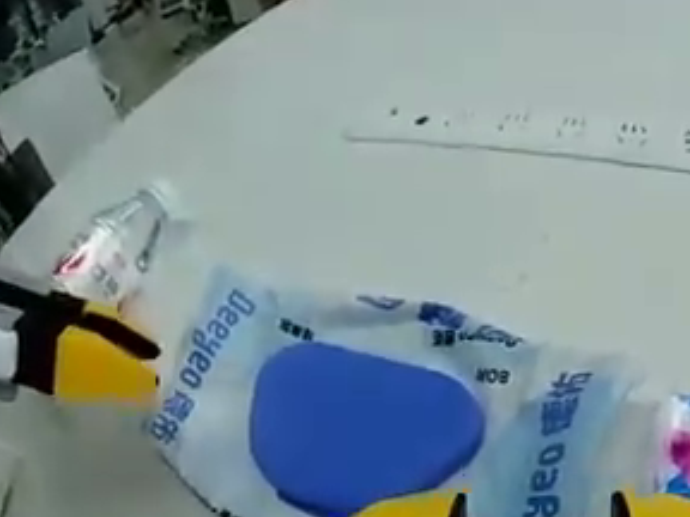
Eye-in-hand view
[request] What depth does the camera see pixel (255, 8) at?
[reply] 3826 millimetres
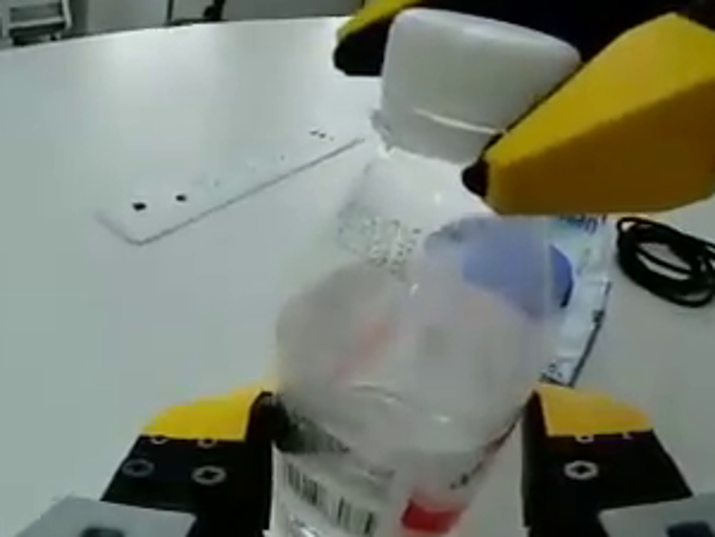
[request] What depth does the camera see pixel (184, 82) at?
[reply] 590 millimetres
